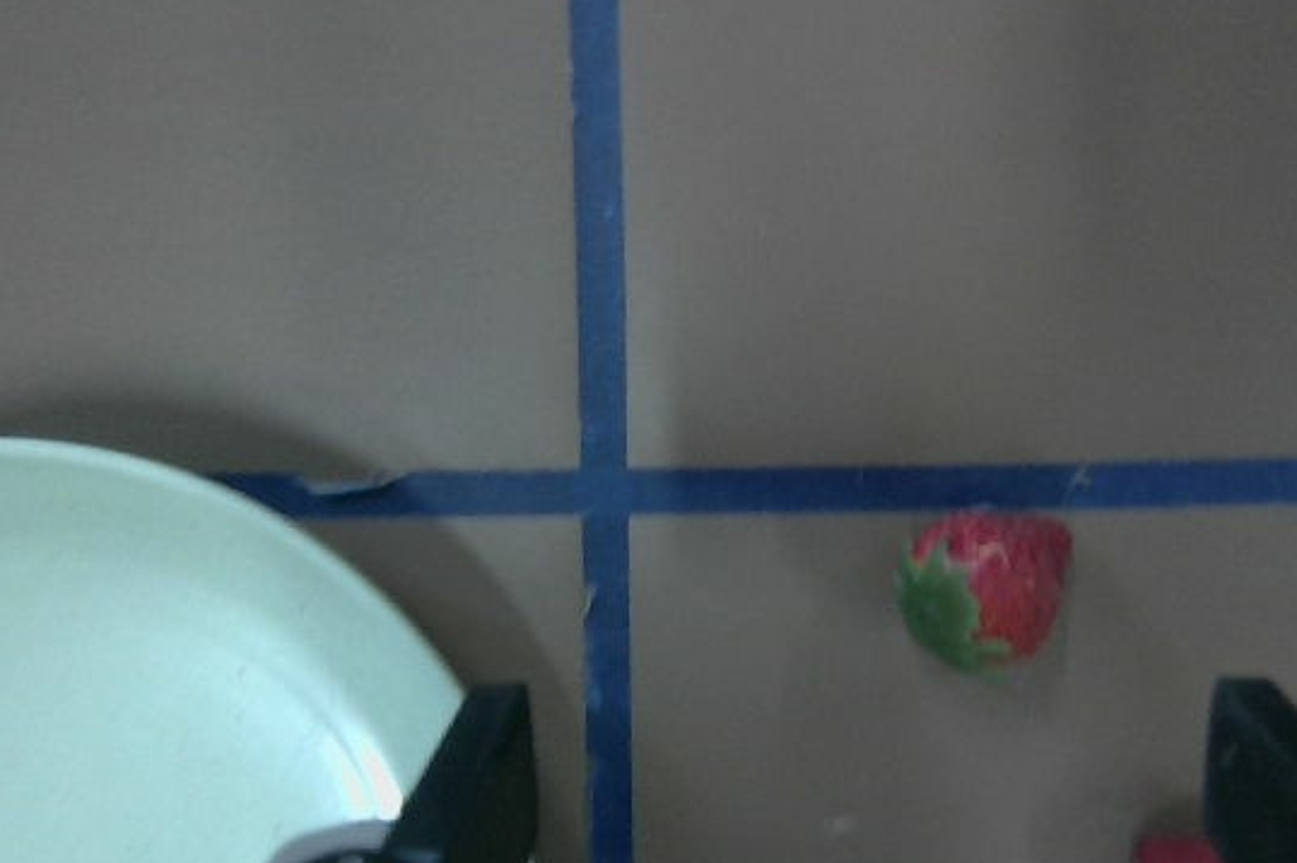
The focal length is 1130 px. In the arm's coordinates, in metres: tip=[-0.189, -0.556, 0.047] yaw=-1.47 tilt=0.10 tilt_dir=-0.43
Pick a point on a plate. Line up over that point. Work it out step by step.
Plate: at (218, 695)
Going straight down, the gripper lands at: (831, 588)
Offset right in the picture: about -0.127 m
Offset up in the picture: about -0.019 m
Picture right, in the arm's axes = (cos(yaw), sin(yaw)) = (cos(-1.47), sin(-1.47)) = (0.101, -0.995)
Picture up, in the arm's axes = (-sin(yaw), cos(yaw)) = (0.995, 0.101)
Move = offset right * picture right + offset up * picture up = -0.127 * (0.101, -0.995) + (-0.019) * (0.995, 0.101) = (-0.032, 0.124) m
Target = tip + move = (-0.189, -0.556) + (-0.032, 0.124) = (-0.221, -0.432) m
Distance to move = sqrt((-0.032)^2 + 0.124^2) = 0.128 m
Lined up already (within 0.02 m)? 0.128 >= 0.02, so no
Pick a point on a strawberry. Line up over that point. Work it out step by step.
Strawberry: at (984, 574)
Going straight down, the gripper lands at: (831, 588)
Offset right in the picture: about 0.026 m
Offset up in the picture: about 0.009 m
Picture right, in the arm's axes = (cos(yaw), sin(yaw)) = (cos(-1.47), sin(-1.47)) = (0.101, -0.995)
Picture up, in the arm's axes = (-sin(yaw), cos(yaw)) = (0.995, 0.101)
Move = offset right * picture right + offset up * picture up = 0.026 * (0.101, -0.995) + 0.009 * (0.995, 0.101) = (0.012, -0.025) m
Target = tip + move = (-0.189, -0.556) + (0.012, -0.025) = (-0.177, -0.581) m
Distance to move = sqrt(0.012^2 + (-0.025)^2) = 0.028 m
Lined up already (within 0.02 m)? 0.028 >= 0.02, so no
